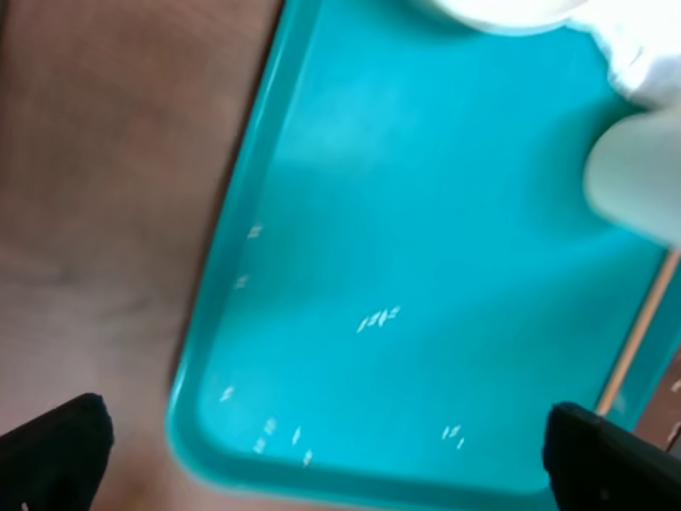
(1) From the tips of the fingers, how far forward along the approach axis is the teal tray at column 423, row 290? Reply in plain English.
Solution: The forward distance from the fingertips along the approach axis to the teal tray at column 423, row 290 is 15.8 cm.
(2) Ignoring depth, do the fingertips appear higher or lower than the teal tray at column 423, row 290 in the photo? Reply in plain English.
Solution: The fingertips are lower in the photo.
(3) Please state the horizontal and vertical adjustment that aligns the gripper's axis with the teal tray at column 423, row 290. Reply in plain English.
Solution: The alignment correction needed for the teal tray at column 423, row 290 in the tool frame is 5.4 cm to the right and 6.1 cm down.
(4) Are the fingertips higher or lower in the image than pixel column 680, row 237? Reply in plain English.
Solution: The fingertips are lower in the image.
